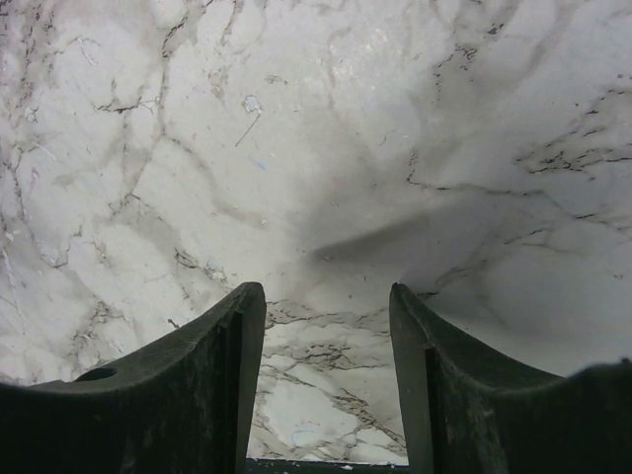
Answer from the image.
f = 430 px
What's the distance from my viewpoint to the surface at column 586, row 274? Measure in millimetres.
116 mm
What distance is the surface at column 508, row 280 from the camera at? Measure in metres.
0.128 m
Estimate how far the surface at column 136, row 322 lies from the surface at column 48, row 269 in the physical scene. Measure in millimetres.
72 mm
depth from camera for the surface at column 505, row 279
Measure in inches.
5.1 in
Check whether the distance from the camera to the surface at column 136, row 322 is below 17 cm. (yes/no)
no
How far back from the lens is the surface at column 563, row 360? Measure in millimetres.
130 mm
